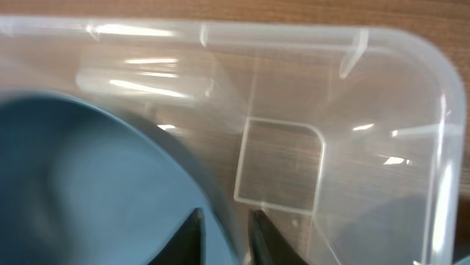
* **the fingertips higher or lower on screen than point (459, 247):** higher
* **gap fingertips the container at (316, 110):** 150 mm
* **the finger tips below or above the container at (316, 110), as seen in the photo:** below
